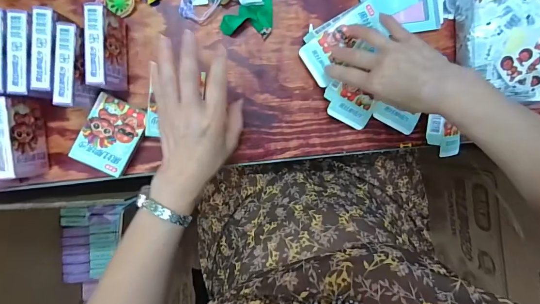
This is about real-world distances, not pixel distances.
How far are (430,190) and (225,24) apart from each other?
33.99 inches

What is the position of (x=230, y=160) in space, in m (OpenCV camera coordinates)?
(-0.054, 0.011, 0.458)

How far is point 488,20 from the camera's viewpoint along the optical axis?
0.44m

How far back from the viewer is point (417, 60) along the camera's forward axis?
0.33 metres

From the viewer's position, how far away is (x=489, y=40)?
0.44 m

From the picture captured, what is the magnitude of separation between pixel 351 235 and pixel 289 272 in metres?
0.14

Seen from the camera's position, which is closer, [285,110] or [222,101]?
[222,101]

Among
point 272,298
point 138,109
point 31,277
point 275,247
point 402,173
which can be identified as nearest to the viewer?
point 272,298

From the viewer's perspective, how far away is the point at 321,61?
445mm

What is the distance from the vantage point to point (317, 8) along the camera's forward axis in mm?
461

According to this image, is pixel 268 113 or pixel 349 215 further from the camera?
pixel 268 113

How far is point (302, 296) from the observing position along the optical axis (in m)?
0.25

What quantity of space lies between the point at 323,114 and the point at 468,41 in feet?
0.76

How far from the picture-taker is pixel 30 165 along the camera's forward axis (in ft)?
1.37

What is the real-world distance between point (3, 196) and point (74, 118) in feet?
0.44

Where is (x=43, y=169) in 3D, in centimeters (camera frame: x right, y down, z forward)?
(-29.4, 2.3, 44.6)

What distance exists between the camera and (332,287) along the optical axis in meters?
0.25

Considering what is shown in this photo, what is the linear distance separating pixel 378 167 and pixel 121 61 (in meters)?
0.41

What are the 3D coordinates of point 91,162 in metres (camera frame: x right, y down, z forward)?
(-0.229, 0.013, 0.436)

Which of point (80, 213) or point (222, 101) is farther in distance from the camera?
point (80, 213)

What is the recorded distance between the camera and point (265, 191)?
0.49m

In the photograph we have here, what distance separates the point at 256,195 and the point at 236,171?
5.2 cm

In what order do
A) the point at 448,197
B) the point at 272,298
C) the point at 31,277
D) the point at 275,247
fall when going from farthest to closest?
1. the point at 448,197
2. the point at 31,277
3. the point at 275,247
4. the point at 272,298
